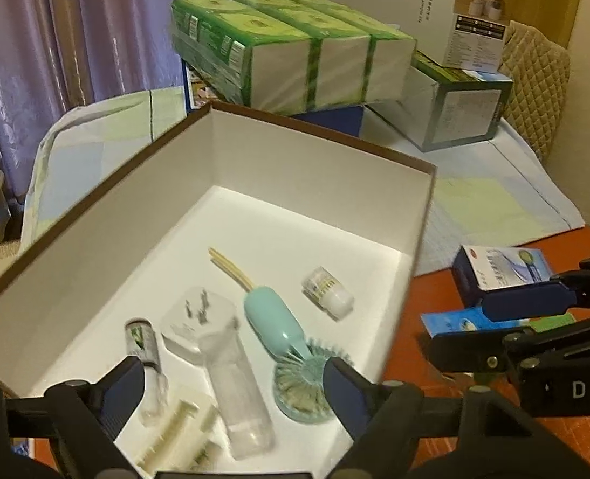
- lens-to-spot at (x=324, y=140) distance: 39.0 centimetres
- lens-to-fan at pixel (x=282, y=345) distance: 31.5 centimetres
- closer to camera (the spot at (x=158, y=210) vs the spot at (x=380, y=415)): The spot at (x=380, y=415)
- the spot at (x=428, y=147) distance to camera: 60.3 centimetres
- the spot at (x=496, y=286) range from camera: 37.1 centimetres
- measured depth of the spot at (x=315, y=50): 40.7 centimetres
